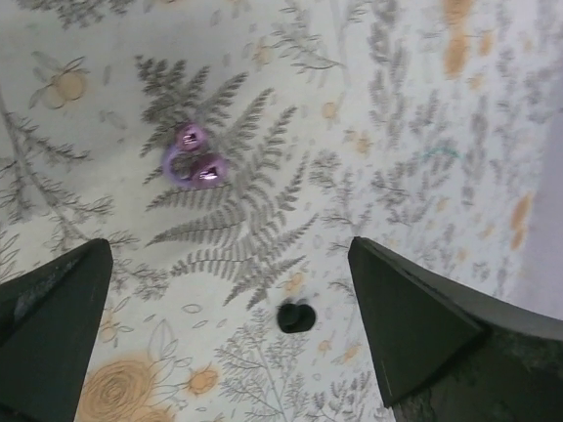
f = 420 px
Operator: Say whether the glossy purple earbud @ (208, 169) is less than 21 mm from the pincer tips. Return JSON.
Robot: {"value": false}
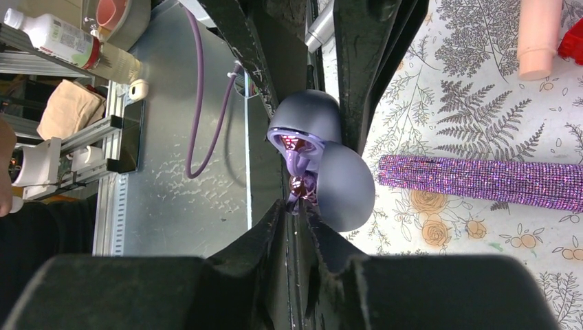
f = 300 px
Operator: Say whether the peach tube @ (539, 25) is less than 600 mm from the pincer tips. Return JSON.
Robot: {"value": true}
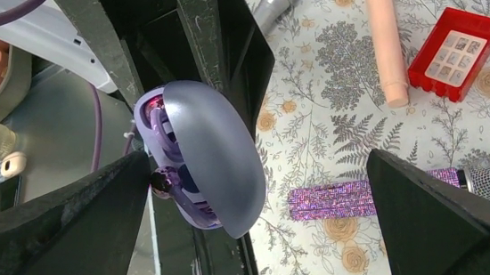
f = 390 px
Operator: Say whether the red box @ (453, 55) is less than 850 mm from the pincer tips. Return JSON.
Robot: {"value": true}
